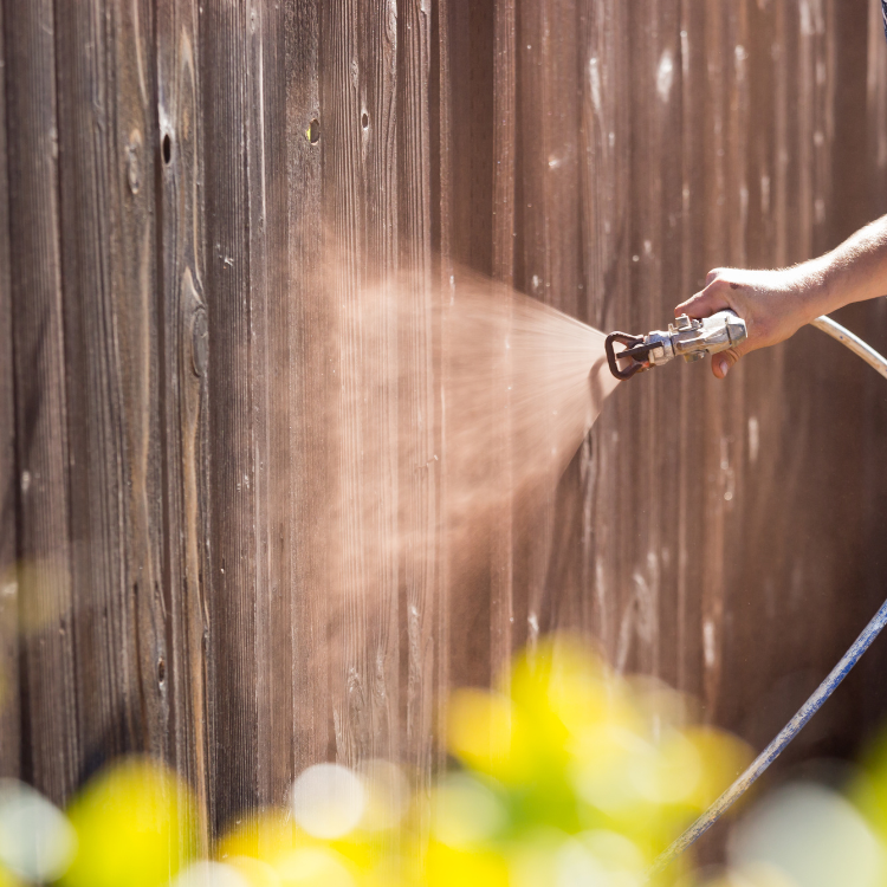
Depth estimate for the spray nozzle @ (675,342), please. around 1053 mm
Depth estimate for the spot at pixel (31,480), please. around 847 mm
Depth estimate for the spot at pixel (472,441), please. around 1244 mm
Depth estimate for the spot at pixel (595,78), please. around 1331 mm
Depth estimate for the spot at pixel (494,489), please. around 1277 mm
